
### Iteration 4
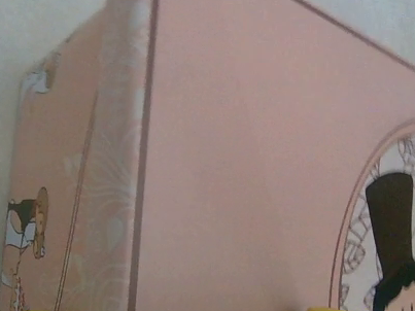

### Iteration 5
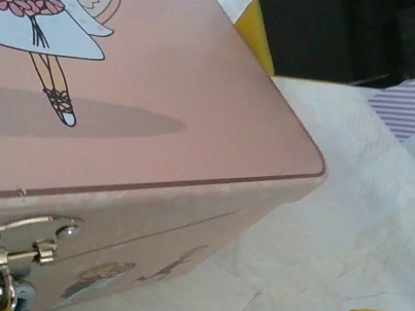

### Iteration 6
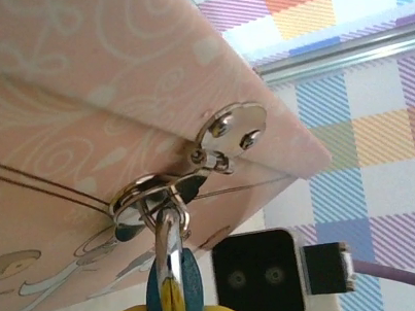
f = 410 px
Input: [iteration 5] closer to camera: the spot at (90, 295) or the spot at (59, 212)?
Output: spot at (59, 212)
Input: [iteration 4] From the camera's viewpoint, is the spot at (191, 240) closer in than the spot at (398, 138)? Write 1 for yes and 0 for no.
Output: 1
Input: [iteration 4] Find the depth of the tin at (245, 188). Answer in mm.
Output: 94
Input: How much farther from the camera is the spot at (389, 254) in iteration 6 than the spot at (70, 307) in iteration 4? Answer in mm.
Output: 587
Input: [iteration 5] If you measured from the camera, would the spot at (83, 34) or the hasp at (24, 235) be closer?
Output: hasp at (24, 235)
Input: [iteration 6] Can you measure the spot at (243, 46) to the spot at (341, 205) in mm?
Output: 326
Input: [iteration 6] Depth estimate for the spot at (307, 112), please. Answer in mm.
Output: 778
